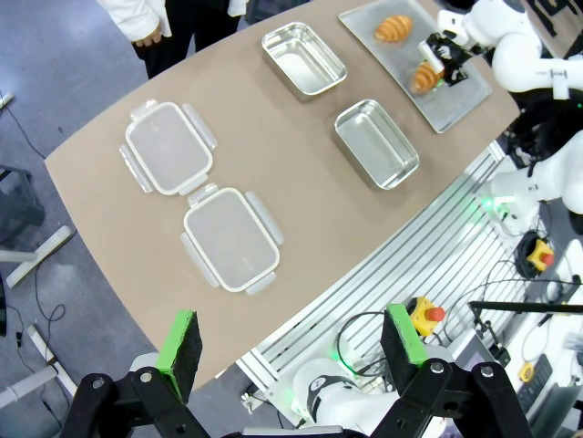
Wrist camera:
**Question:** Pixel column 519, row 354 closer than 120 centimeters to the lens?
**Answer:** Yes.

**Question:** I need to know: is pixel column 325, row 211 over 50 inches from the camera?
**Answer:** No.

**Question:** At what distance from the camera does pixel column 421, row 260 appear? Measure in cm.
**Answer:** About 86.0 centimeters.

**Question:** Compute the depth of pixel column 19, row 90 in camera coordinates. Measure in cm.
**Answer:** About 140.4 centimeters.

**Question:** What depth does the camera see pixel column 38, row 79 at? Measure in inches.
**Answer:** About 56.7 inches.

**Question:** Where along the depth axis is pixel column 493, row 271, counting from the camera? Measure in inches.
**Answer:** About 35.7 inches.

